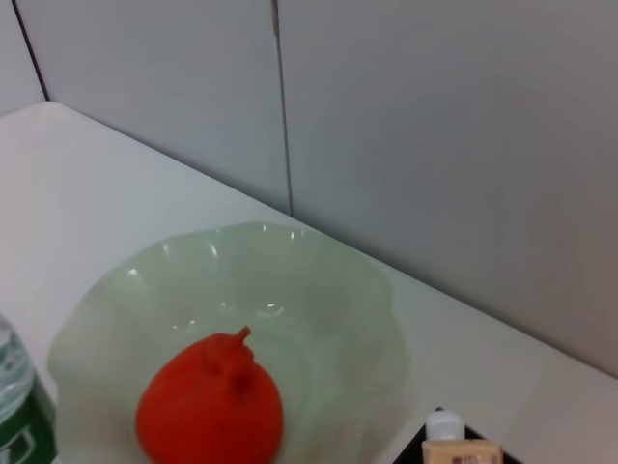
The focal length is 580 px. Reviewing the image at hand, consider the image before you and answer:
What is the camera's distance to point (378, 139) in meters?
0.44

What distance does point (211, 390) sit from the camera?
12.41 inches

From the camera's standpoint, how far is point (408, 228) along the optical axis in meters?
0.46

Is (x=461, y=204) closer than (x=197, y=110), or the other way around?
(x=461, y=204)

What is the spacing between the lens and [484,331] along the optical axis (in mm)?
424

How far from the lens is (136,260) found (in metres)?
0.41

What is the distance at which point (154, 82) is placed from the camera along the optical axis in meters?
0.59

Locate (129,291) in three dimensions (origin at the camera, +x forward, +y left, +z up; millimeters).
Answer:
(406, 129, -40)

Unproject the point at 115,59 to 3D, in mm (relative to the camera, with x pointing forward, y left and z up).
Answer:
(607, 206, 179)

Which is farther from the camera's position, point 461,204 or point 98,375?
point 461,204

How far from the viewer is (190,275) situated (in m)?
0.43

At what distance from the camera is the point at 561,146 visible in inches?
13.71

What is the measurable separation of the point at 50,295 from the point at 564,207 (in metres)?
0.39

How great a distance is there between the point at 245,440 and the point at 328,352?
0.344 ft

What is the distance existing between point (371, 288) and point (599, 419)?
161mm

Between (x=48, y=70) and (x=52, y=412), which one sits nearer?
(x=52, y=412)

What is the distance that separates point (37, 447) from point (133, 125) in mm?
417

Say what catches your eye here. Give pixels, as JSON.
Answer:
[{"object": "beige block", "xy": [462, 452]}]
